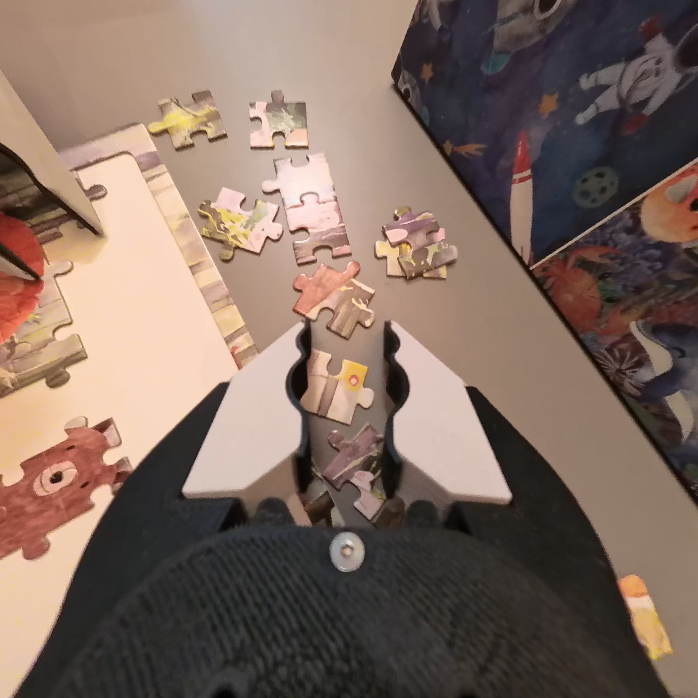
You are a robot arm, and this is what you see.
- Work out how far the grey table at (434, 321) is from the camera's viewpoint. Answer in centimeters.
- 16.2 centimeters.
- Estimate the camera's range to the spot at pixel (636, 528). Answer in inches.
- 5.7 inches.
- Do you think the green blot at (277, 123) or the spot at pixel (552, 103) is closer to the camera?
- The spot at pixel (552, 103).
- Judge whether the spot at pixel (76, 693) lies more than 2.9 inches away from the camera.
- Nope.
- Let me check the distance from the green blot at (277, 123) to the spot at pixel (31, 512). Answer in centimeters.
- 23.7 centimeters.
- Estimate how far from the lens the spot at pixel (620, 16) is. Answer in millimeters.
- 106 millimeters.
